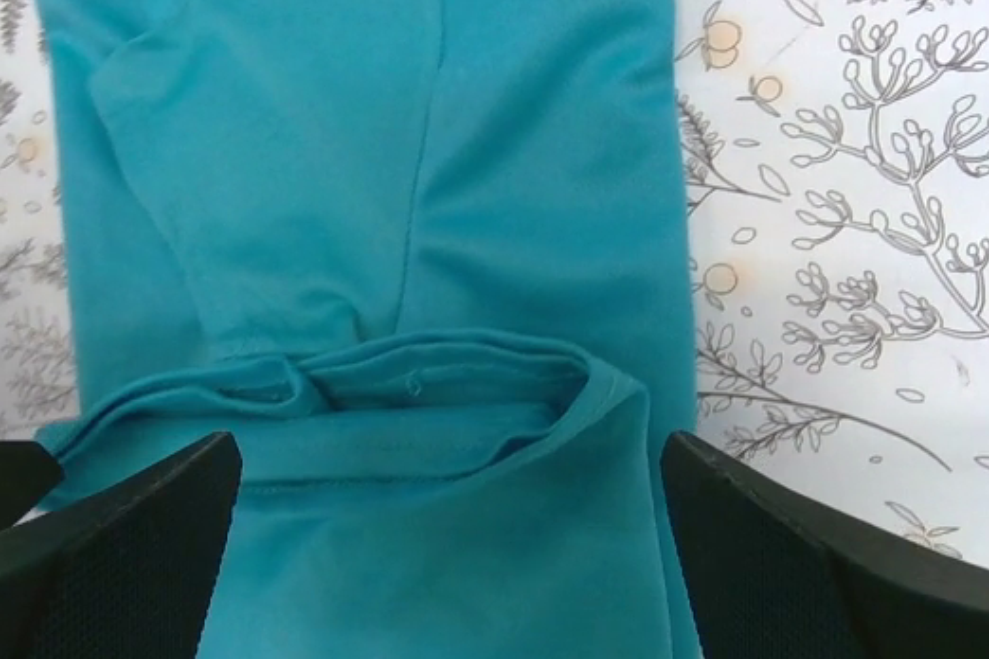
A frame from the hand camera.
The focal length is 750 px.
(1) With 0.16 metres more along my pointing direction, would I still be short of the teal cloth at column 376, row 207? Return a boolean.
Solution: false
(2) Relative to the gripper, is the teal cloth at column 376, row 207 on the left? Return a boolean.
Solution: true
